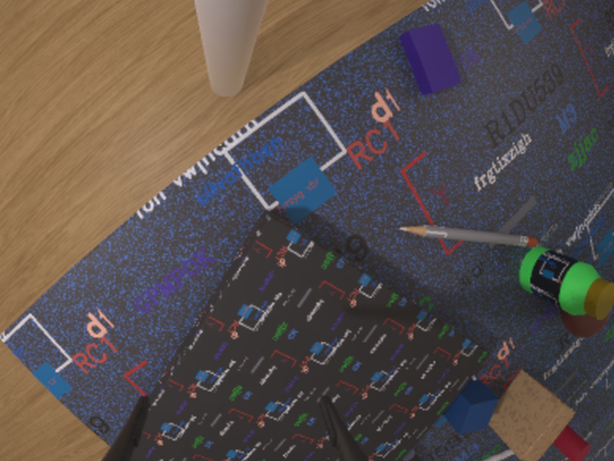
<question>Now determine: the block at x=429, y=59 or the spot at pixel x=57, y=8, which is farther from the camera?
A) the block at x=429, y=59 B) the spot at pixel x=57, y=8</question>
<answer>B</answer>
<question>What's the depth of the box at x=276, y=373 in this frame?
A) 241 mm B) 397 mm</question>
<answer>A</answer>
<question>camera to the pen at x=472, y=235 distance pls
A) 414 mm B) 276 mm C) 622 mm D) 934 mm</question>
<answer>B</answer>
